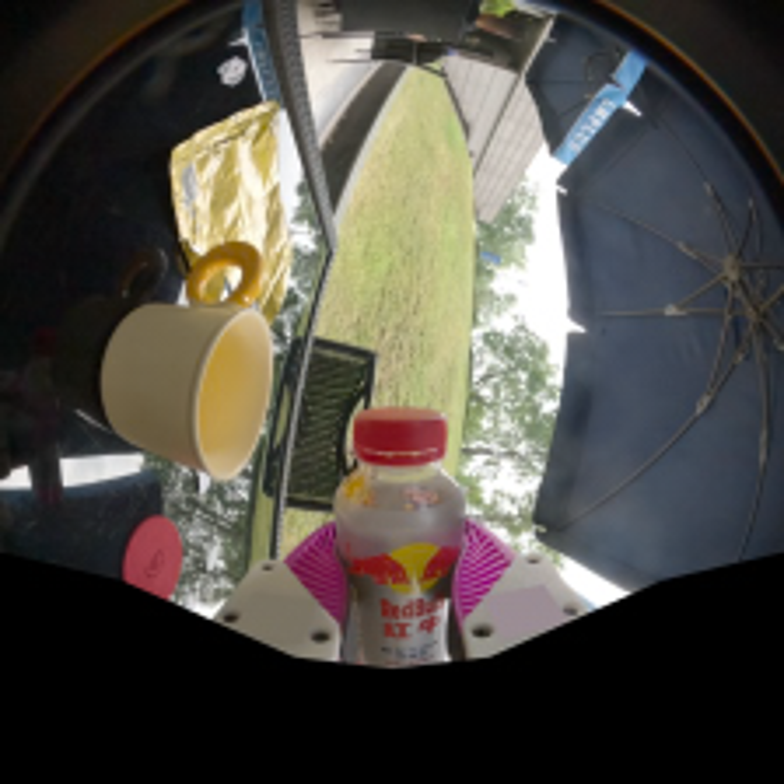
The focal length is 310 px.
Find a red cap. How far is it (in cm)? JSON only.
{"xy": [386, 435], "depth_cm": 9.8}
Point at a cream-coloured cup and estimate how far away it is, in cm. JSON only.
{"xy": [190, 386], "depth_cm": 10.3}
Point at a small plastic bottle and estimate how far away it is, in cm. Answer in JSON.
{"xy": [397, 519], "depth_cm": 9.3}
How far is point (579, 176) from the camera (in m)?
1.47
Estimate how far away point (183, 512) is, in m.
0.21
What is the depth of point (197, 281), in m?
0.15
